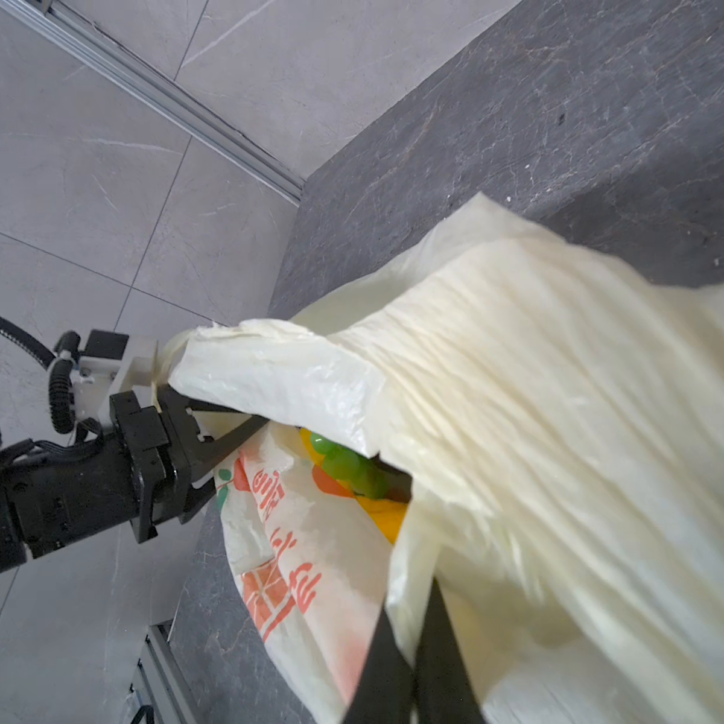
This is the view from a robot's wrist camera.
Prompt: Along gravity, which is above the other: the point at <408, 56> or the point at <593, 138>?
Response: It's the point at <408, 56>.

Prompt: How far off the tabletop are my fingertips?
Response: The tips are 14.3 centimetres up.

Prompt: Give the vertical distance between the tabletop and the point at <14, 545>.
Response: It's 20.3 centimetres up.

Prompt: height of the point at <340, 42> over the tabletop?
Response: Its height is 8.5 centimetres.

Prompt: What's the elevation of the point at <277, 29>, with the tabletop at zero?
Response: It's 14.6 centimetres up.

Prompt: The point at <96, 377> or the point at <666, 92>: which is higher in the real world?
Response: The point at <96, 377> is higher.

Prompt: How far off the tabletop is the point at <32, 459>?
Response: It's 21.0 centimetres up.

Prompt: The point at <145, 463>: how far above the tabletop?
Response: It's 15.9 centimetres up.

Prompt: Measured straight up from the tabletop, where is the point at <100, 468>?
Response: Its height is 17.8 centimetres.

